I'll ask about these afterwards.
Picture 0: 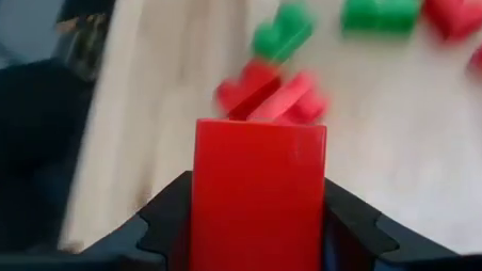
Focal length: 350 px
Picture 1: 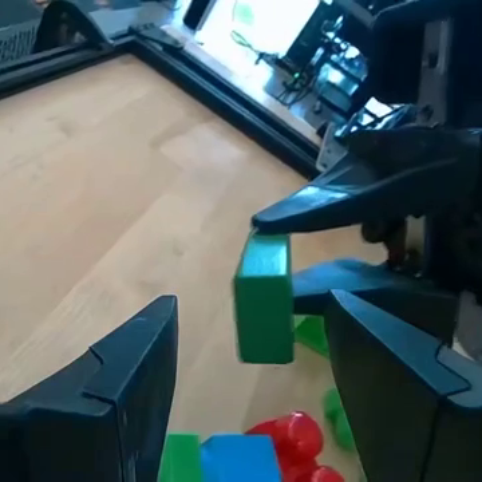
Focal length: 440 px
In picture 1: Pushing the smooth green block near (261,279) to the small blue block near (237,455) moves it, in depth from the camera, farther
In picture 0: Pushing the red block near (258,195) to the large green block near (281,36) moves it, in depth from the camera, farther
